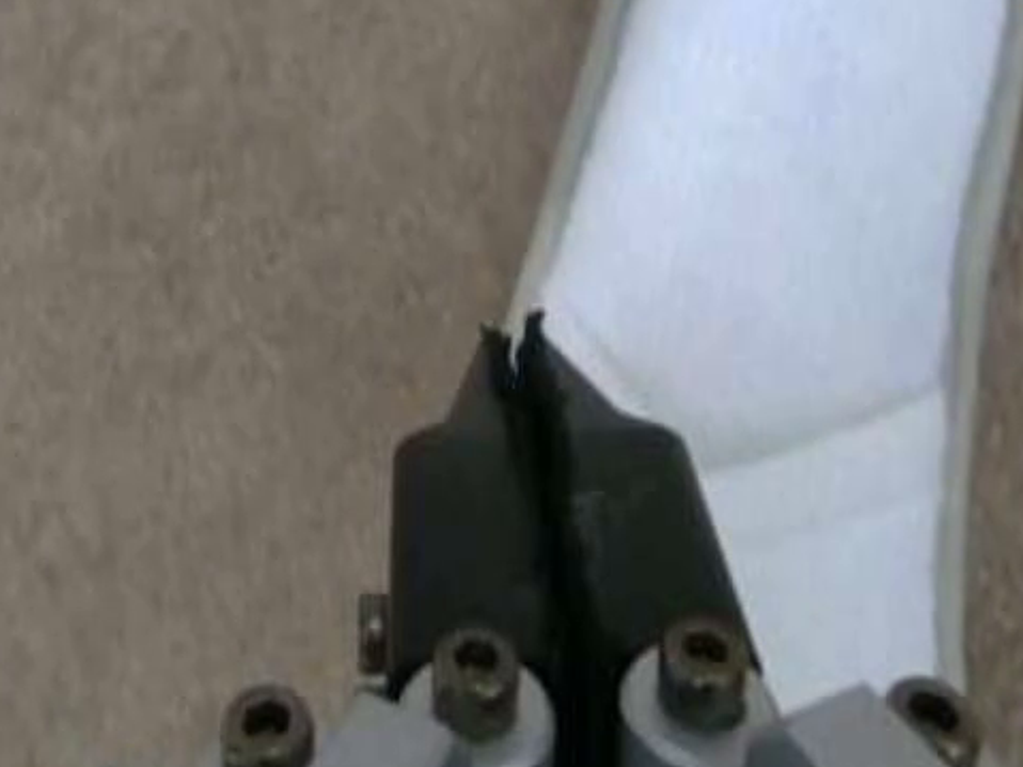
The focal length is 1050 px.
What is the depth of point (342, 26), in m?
0.274
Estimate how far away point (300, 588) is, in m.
0.241
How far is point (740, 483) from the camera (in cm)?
19.6
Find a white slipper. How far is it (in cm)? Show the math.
Position in the image: (763, 248)
Edge pixels: (551, 180), (994, 230)
Size in pixels = √((994 - 551)² + (230 - 180)²) = 446 px
Real size ≈ 9.1 cm
Depth = focal length × real size / size in pixels = 1050 × 9.1 / 446 = 21.4 cm
